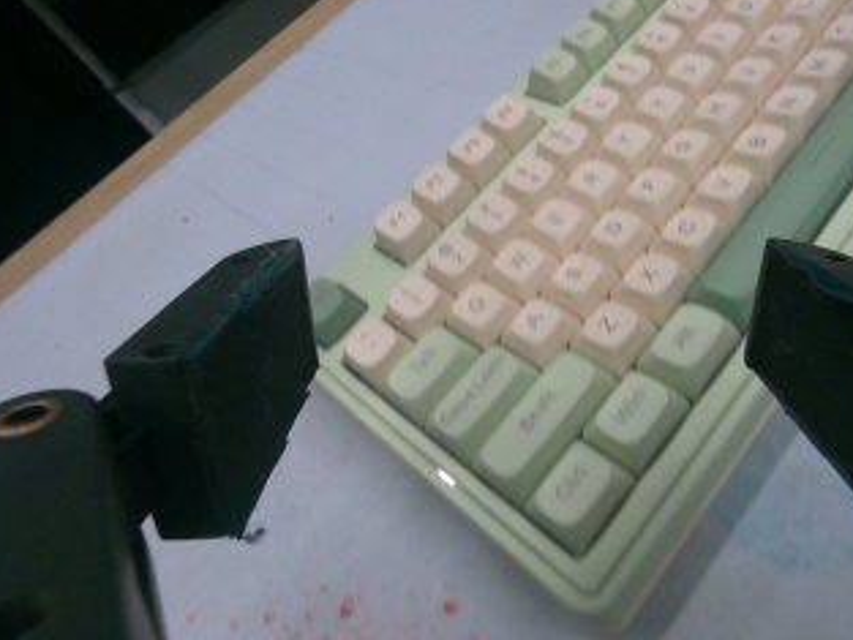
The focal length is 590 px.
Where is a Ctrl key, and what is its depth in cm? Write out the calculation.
Location: (579, 497)
Endpoints: (551, 533), (607, 459)
Size in pixels = sqrt((607 - 551)**2 + (533 - 459)**2) = 93 px
True size ~ 2.1 cm
Distance from the camera = focal length * true size / size in pixels = 590 * 2.1 / 93 = 13.3 cm
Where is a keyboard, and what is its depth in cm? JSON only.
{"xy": [737, 115], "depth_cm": 18.8}
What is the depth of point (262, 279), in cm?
8.8
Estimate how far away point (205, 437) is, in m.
0.071
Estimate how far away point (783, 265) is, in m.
0.087
